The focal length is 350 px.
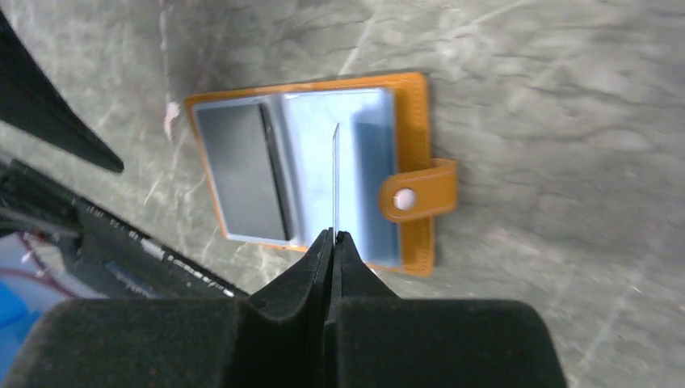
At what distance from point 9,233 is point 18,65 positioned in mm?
347

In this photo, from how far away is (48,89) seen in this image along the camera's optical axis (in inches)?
6.50

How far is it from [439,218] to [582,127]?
7.5 cm

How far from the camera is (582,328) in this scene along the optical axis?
167 mm

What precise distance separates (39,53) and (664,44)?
1.367 ft

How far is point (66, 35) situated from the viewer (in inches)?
10.62

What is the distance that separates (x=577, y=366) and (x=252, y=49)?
24.0 centimetres

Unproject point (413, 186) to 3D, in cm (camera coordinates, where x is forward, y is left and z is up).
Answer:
(14.9, -2.7, 0.3)

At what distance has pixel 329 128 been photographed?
17.7 cm

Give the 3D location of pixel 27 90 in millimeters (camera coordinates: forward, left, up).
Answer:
(157, 146, 46)

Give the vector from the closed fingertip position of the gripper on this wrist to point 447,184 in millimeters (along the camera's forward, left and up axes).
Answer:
(9, -50, 22)

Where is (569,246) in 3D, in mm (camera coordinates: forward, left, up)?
(157, -99, -24)

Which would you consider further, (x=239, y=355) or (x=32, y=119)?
(x=32, y=119)

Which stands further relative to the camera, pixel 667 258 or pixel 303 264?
pixel 667 258

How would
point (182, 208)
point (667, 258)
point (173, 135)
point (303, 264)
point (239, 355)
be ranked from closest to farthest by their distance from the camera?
point (239, 355), point (303, 264), point (667, 258), point (173, 135), point (182, 208)

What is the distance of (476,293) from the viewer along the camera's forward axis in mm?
187

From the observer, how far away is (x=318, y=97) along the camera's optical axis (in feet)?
0.57

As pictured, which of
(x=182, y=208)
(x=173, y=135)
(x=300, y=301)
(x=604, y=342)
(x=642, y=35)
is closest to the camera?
(x=300, y=301)

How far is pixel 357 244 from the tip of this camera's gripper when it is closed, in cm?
4.8

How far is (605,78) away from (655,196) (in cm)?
5.0

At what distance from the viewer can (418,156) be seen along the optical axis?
0.17m

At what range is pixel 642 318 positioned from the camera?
0.504 feet

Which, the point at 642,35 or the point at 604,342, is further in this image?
the point at 604,342

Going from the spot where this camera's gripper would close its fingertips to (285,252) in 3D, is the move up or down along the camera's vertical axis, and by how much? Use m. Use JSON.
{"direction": "down", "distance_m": 0.023}

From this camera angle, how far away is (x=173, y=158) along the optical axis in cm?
26.3

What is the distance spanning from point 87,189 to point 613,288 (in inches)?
16.65

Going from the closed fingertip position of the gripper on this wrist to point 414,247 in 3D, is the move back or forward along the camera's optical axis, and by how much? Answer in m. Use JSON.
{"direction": "forward", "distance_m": 0.032}
